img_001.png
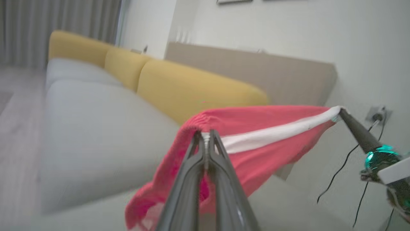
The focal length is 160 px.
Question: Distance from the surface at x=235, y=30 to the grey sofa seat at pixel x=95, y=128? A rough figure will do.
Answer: approximately 1361 millimeters

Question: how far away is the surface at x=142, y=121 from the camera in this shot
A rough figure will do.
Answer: approximately 732 millimeters

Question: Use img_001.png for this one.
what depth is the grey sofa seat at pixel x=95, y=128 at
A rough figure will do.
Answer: approximately 565 millimeters

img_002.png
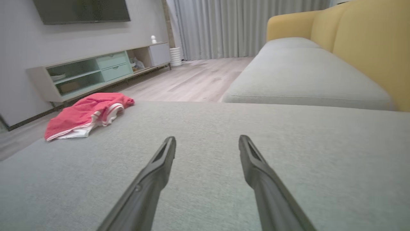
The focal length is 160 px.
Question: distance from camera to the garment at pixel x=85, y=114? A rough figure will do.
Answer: approximately 442 millimeters

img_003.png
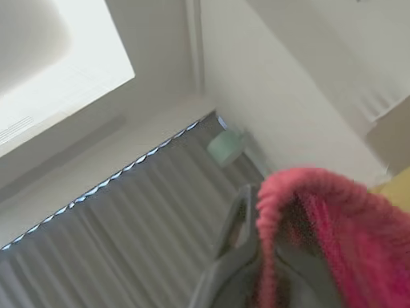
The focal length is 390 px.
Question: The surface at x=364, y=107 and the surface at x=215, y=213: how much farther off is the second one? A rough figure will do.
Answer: approximately 1848 millimeters

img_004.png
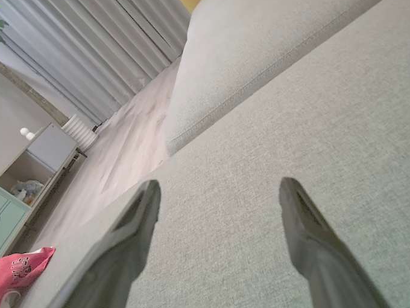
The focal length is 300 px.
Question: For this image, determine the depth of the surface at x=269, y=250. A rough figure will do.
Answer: approximately 196 millimeters

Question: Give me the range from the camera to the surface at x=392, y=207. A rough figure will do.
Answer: approximately 162 millimeters

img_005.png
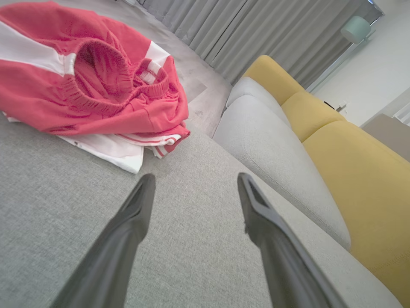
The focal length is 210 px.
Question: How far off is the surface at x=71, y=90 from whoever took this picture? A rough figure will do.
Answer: approximately 176 millimeters

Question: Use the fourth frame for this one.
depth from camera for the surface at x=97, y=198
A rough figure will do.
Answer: approximately 1937 millimeters

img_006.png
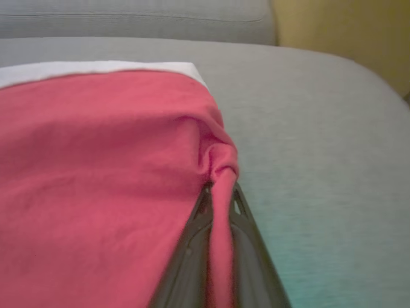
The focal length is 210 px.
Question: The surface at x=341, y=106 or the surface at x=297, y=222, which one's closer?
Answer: the surface at x=297, y=222

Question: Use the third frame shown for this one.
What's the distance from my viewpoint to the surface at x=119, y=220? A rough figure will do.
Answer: approximately 3656 millimeters

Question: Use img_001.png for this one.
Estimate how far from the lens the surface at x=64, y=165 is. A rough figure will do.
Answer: approximately 398 millimeters

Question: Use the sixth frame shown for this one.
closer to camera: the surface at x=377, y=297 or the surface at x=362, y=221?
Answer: the surface at x=377, y=297

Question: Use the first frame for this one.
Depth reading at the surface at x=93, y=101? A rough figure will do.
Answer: approximately 790 millimeters

